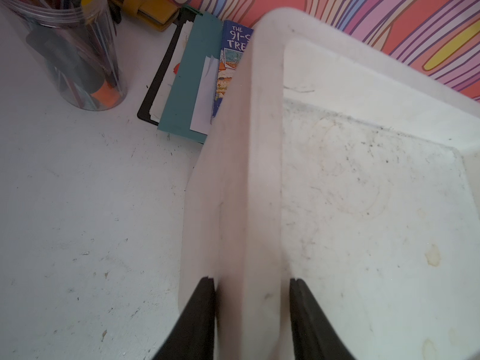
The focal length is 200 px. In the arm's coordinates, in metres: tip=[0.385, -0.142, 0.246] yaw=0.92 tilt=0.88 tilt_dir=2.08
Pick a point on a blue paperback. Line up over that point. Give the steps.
Blue paperback: at (235, 41)
Spot straight below the gripper: (189, 261)
Error right in the picture ≈ 0.034 m
Error up in the picture ≈ 0.353 m
Picture right, in the arm's axes = (cos(yaw), sin(yaw)) = (cos(0.92), sin(0.92)) = (0.606, 0.796)
Picture up, in the arm's axes = (-sin(yaw), cos(yaw)) = (-0.796, 0.606)
Move = error right * picture right + error up * picture up = 0.034 * (0.606, 0.796) + 0.353 * (-0.796, 0.606) = (-0.260, 0.241) m
Goal = tip + move = (0.385, -0.142) + (-0.260, 0.241) = (0.125, 0.099) m
Distance to move = sqrt((-0.260)^2 + 0.241^2) = 0.355 m
Lined up before moving (within 0.02 m)? 0.355 >= 0.02, so no
